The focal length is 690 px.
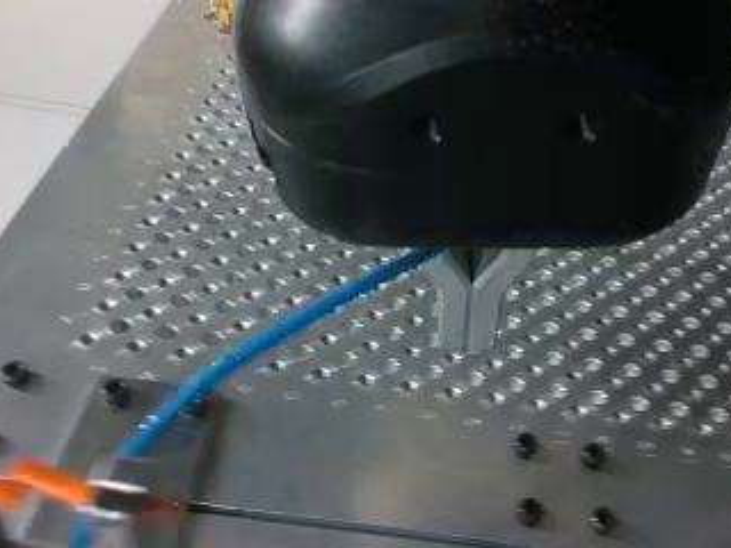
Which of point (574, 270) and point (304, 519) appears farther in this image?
point (574, 270)

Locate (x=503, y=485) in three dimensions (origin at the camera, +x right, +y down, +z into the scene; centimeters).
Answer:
(5.7, 8.8, 28.4)

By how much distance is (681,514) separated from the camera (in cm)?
28.4

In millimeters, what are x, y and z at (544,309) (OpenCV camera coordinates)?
(94, 19, 360)

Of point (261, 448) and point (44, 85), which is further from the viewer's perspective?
point (44, 85)

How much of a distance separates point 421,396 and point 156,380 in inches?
4.50

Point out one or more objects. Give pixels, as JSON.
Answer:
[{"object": "blue cable", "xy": [266, 336]}]

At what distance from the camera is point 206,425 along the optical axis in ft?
0.936

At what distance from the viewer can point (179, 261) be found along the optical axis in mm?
351

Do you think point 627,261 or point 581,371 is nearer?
point 581,371

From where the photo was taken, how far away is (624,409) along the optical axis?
1.048ft

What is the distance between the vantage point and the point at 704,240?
0.420 meters

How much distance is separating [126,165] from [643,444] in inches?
12.06

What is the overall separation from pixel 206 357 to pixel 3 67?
4.727 ft

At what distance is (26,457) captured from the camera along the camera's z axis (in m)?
0.270

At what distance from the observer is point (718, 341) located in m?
0.361

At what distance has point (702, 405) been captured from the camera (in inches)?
12.89

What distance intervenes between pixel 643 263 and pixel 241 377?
0.240 metres
